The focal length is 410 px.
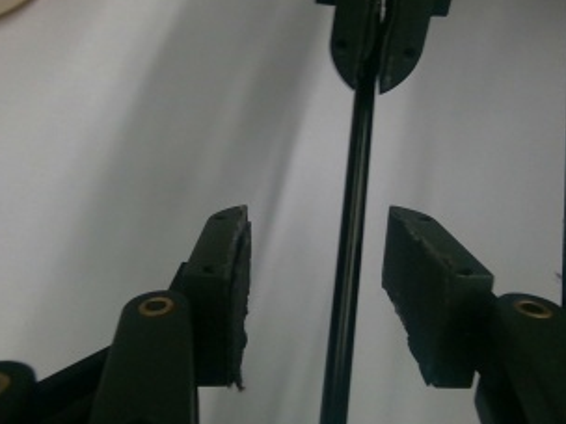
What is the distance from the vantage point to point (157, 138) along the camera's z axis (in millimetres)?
196

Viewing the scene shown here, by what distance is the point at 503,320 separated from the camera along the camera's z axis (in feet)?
0.215

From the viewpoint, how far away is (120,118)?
200 millimetres

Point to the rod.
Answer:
[350,222]

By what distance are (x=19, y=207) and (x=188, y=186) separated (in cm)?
7.8

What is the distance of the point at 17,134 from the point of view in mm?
197

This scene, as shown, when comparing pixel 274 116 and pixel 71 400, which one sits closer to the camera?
pixel 71 400

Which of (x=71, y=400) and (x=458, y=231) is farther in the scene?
(x=458, y=231)

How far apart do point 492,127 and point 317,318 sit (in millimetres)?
127

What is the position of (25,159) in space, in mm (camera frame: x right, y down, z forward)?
(-124, -25, 193)

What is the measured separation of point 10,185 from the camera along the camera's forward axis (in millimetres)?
188

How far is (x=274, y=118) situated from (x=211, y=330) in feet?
0.464

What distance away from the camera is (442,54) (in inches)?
8.35

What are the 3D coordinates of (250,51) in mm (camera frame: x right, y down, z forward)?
(-17, -85, 213)

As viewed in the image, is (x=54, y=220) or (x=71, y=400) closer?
(x=71, y=400)

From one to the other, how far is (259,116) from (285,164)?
29mm

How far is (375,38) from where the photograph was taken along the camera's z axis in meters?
0.106

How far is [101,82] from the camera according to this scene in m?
0.207
